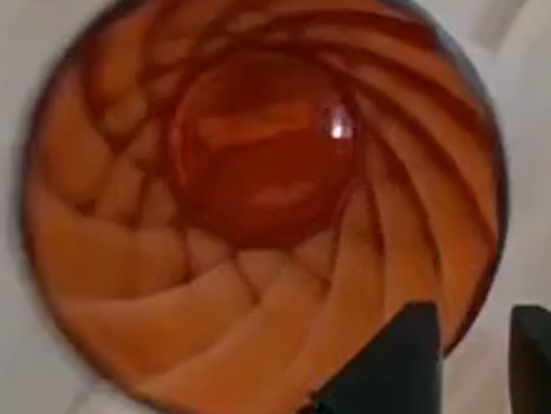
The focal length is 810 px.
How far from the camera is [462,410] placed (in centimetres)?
27.8

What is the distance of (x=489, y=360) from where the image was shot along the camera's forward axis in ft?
0.903

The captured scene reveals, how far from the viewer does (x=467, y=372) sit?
10.87 inches

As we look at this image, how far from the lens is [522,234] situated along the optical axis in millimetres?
266

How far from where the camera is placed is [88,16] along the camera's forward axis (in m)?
0.252

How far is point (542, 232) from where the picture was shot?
10.47 inches

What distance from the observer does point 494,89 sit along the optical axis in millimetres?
256
